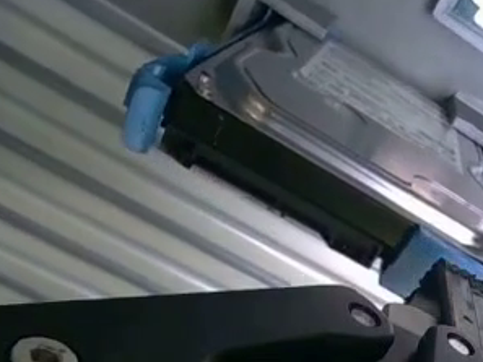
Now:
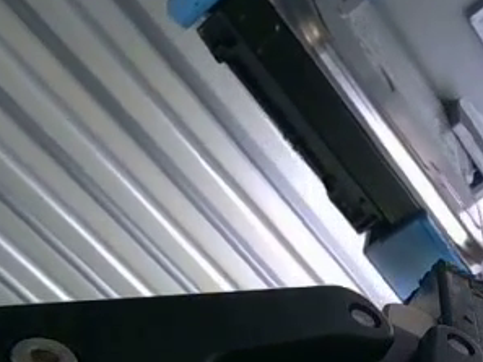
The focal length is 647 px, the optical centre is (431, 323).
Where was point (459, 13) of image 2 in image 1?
[423, 13]
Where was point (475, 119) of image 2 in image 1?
[476, 105]
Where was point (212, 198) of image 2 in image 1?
[272, 271]
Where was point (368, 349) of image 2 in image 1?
on the gripper
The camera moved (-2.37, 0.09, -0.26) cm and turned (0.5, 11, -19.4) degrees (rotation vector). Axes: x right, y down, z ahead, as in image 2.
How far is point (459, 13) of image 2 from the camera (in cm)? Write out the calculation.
Match in image 1: (423, 13)
Lens distortion: small
Corrected for the turn = (423, 13) rotated by (-0.5, -11, 19.4) degrees = (404, 12)
Shift in x = 404 - 459 = -55 px
Pixels from centre = 404 - 431 = -27 px
Depth = (focal length * move right - pixels from centre * move ahead) / shift = (647 * (-2.37) - (-27) * (-0.26)) / (-55) = (-1533.39 - 7.02) / (-55) = -1540.41 / (-55) = 28.0 cm
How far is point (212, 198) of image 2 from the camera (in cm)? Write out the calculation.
Match in image 1: (272, 271)
Lens distortion: small
Corrected for the turn = (272, 271) rotated by (-0.5, -11, 19.4) degrees = (163, 199)
Shift in x = 163 - 212 = -49 px
Pixels from centre = 163 - 431 = -268 px
Depth = (focal length * move right - pixels from centre * move ahead) / shift = (647 * (-2.37) - (-268) * (-0.26)) / (-49) = (-1533.39 - 69.68) / (-49) = -1603.07 / (-49) = 32.7 cm
